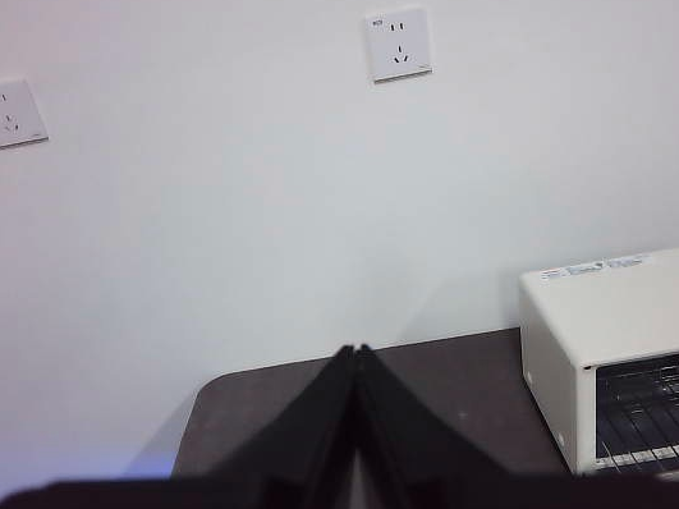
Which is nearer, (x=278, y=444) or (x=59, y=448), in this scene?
(x=278, y=444)

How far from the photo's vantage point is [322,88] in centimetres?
84.8

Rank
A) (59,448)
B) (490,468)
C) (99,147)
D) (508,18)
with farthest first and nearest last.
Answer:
1. (59,448)
2. (99,147)
3. (508,18)
4. (490,468)

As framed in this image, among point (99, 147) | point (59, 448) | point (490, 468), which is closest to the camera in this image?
point (490, 468)

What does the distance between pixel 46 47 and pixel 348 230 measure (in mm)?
505

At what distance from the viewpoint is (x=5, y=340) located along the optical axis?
1009 millimetres

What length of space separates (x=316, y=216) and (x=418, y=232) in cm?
17.0

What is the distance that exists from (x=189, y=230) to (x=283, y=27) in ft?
1.137

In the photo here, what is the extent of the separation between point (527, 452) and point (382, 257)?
14.51 inches

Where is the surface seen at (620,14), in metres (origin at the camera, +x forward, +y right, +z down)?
(0.811, 0.398, -0.339)

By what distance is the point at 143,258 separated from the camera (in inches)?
37.64

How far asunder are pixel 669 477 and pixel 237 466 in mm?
726

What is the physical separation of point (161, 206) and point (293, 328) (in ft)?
0.995

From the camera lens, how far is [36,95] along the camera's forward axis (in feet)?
2.772

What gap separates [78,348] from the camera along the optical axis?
3.350 feet

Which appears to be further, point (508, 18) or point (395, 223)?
point (395, 223)

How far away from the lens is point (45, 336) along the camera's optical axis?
1.008 metres

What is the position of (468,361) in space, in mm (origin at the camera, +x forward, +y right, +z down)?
(970, 216, 179)

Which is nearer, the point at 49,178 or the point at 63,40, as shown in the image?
the point at 63,40

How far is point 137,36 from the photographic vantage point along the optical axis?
81.5 centimetres

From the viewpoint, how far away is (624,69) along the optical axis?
843 millimetres

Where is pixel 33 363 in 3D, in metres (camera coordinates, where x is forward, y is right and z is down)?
(1.029, -0.529, 0.190)

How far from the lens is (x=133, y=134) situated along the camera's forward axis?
87.2 centimetres
